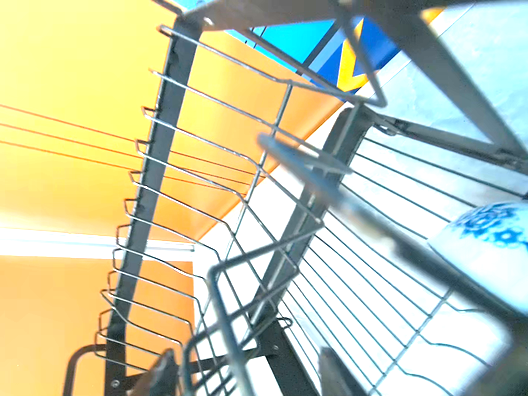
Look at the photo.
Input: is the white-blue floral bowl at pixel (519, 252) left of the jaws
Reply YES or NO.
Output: NO.
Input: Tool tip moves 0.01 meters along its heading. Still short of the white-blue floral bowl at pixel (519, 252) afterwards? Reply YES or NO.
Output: YES.
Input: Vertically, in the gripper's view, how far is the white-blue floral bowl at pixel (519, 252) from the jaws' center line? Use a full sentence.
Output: To bring the jaws onto the white-blue floral bowl at pixel (519, 252) vertically in the wrist view, the gripper should travel 0.026 meters up.
